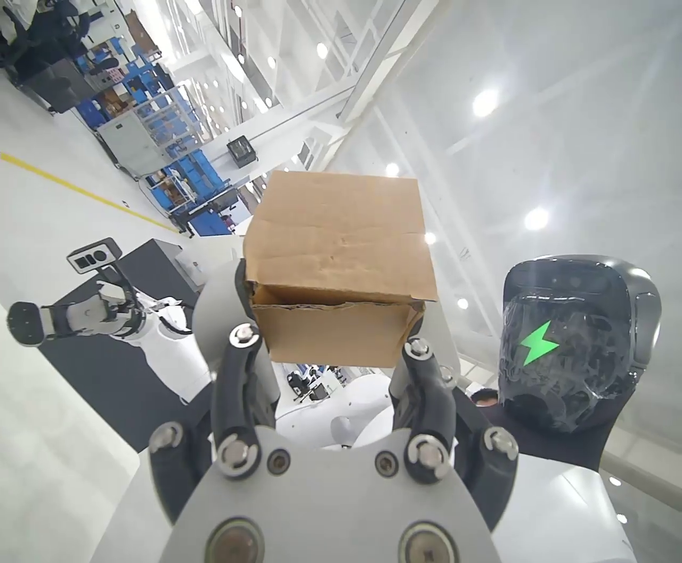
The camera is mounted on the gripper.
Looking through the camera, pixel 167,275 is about 42.9 inches away.
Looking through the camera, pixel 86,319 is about 13.7 inches away.
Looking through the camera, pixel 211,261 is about 48.5 inches away.
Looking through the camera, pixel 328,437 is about 19.4 inches away.
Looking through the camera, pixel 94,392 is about 39.8 inches away.
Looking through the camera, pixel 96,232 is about 98.6 inches away.
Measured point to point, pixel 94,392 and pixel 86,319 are 40.0 inches apart.
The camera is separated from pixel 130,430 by 38.7 inches.
